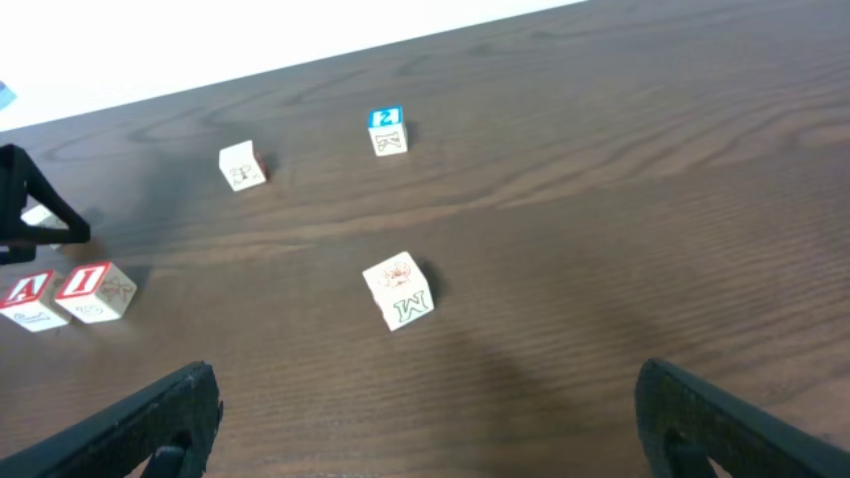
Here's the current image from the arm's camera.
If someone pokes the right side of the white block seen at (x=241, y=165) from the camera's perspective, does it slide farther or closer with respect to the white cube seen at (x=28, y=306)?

closer

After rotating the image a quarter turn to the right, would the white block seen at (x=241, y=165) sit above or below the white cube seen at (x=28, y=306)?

below

